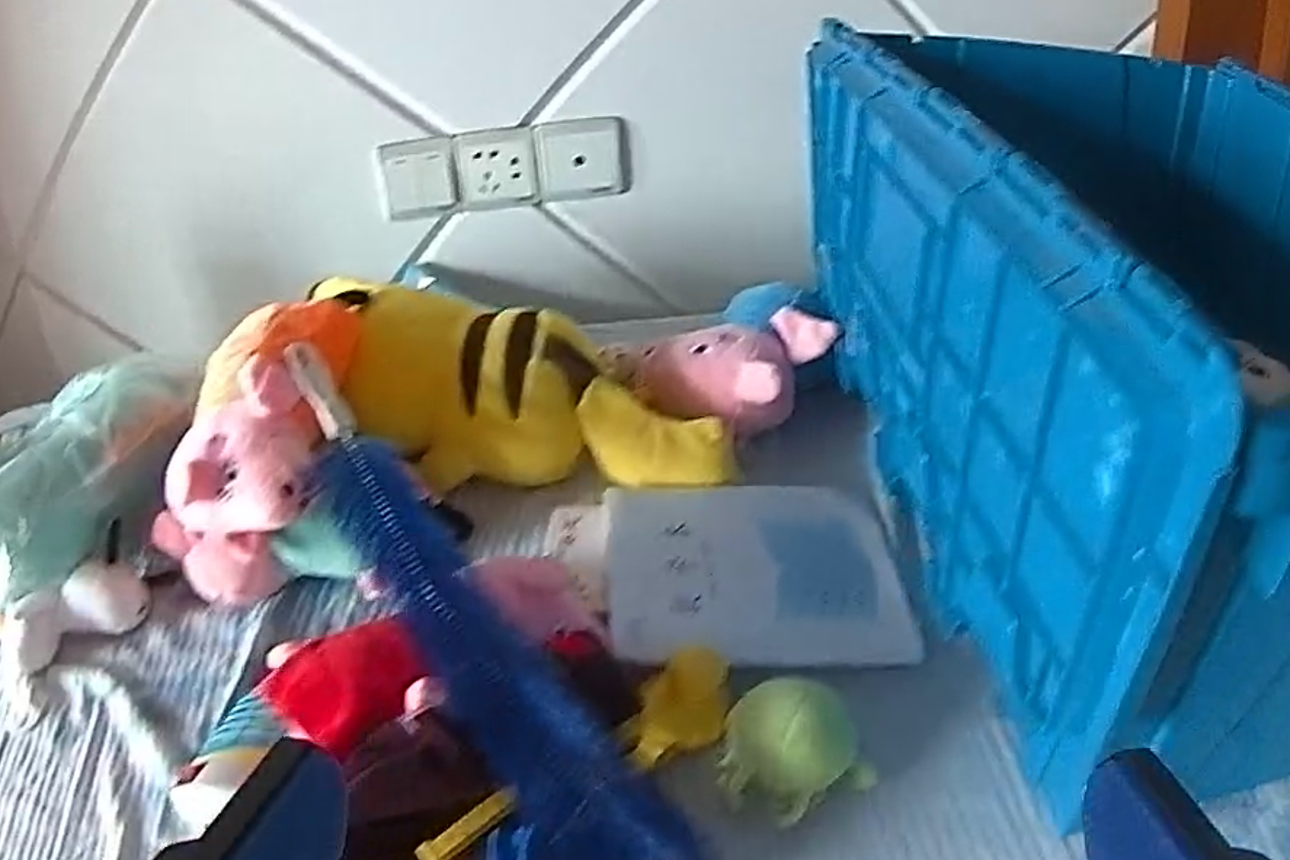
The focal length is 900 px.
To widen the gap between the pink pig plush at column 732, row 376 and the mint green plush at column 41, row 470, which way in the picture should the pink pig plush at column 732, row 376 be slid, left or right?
right

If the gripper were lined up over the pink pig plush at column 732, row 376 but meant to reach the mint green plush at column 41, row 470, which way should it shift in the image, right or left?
left

